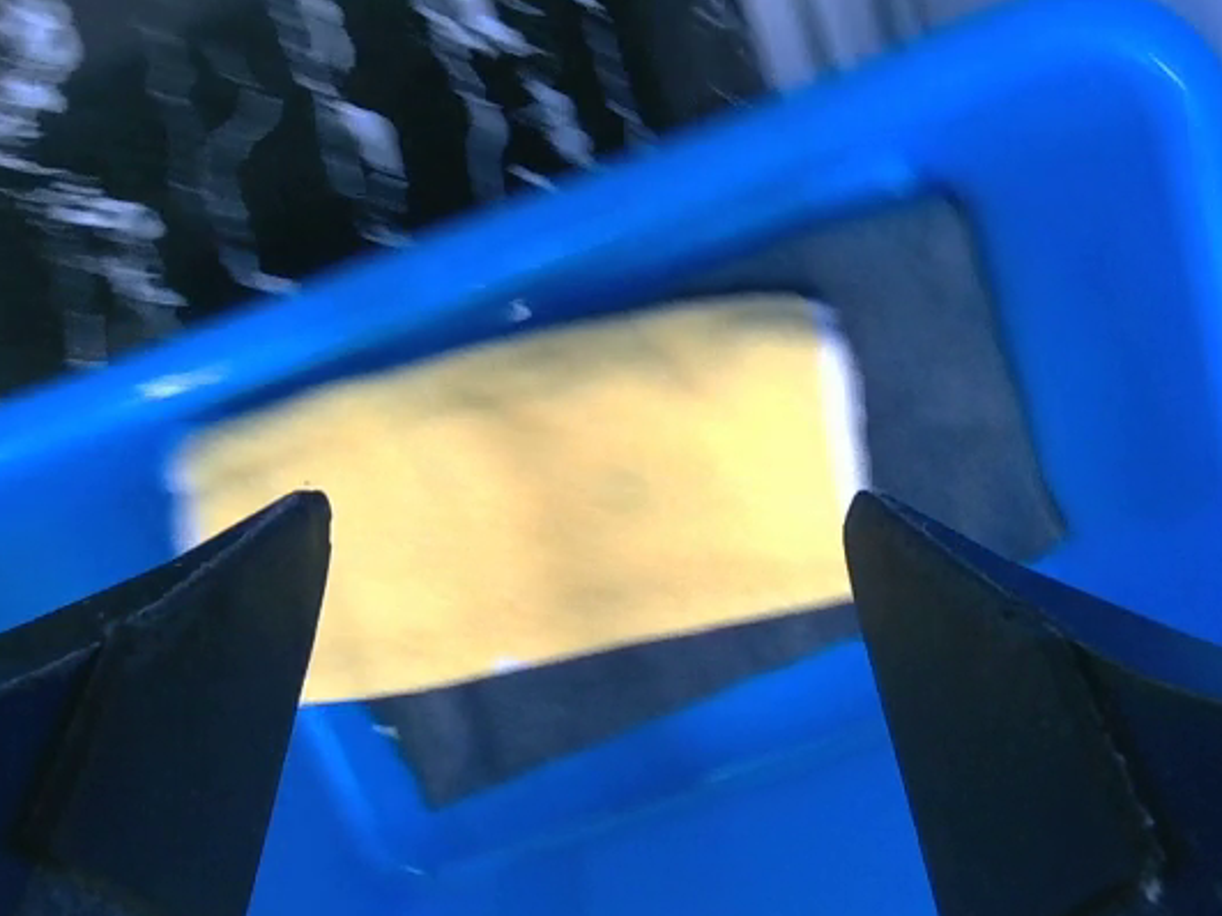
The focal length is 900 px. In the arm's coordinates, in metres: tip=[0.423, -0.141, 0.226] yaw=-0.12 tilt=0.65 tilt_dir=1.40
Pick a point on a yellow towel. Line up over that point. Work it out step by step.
Yellow towel: at (553, 493)
Where the gripper would land: (573, 339)
Gap right in the picture ≈ -0.008 m
Gap up in the picture ≈ -0.056 m
Picture right, in the arm's axes = (cos(yaw), sin(yaw)) = (cos(-0.12), sin(-0.12)) = (0.993, -0.120)
Picture up, in the arm's axes = (-sin(yaw), cos(yaw)) = (0.120, 0.993)
Move = gap right × picture right + gap up × picture up = -0.008 × (0.993, -0.120) + (-0.056) × (0.120, 0.993) = (-0.015, -0.055) m
Goal = tip + move = (0.423, -0.141) + (-0.015, -0.055) = (0.408, -0.196) m
Length of the move = √((-0.015)² + (-0.055)²) = 0.057 m
Lined up before the move (within 0.02 m)? 0.057 ≥ 0.02, so no
